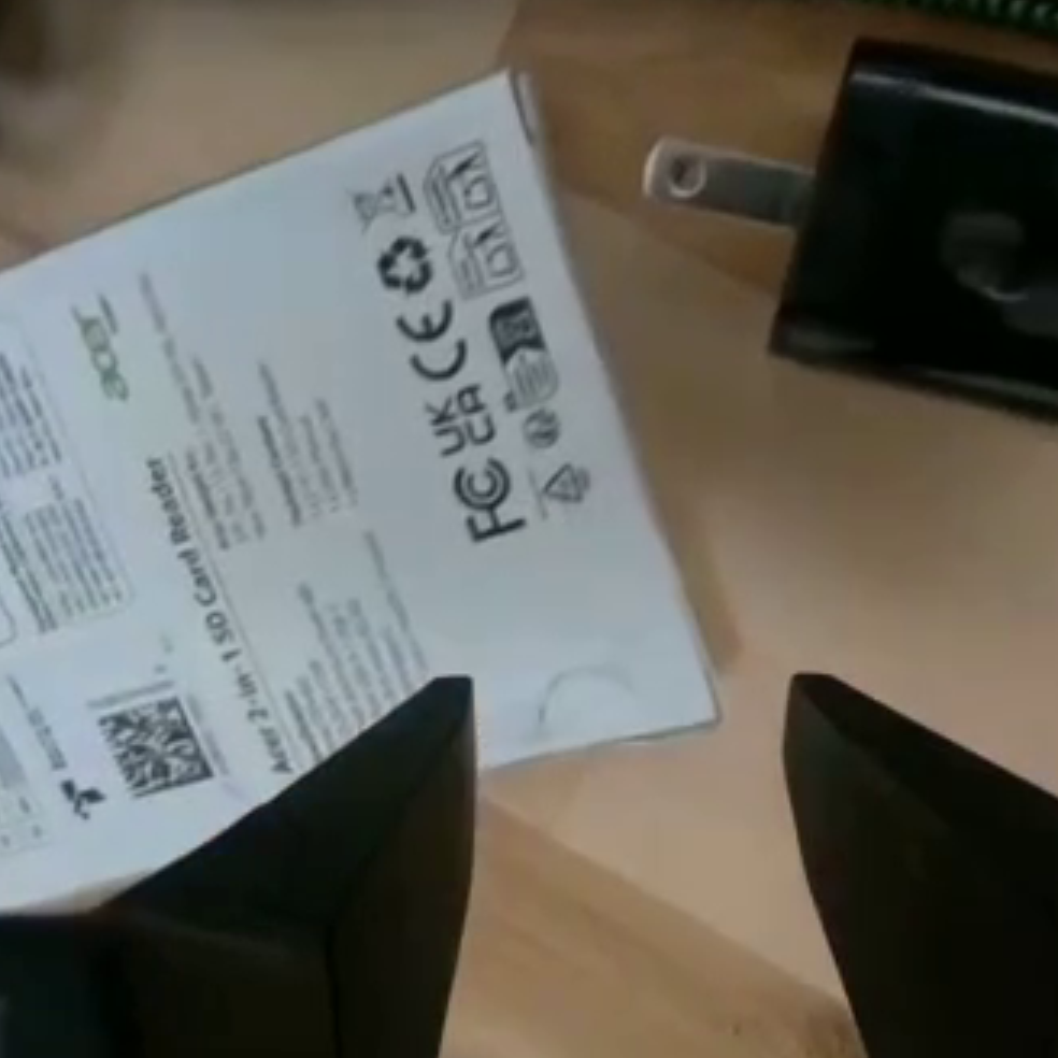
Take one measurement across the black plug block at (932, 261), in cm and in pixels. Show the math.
Actual size ≈ 3.0 cm
Opposite edges: (904, 382), (981, 62)
Size in pixels = √((981 − 904)² + (382 − 62)²) = 329 px
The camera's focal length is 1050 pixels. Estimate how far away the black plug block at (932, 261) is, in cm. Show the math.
Depth = focal length × actual size ÷ size in pixels = 1050 × 3.0 ÷ 329 = 9.6 cm
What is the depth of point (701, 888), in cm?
16.2
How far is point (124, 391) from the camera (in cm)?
13.2
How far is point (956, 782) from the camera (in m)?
0.08
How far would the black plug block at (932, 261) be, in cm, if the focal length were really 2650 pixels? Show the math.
Depth = focal length × actual size ÷ size in pixels = 2650 × 3.0 ÷ 329 = 24.2 cm
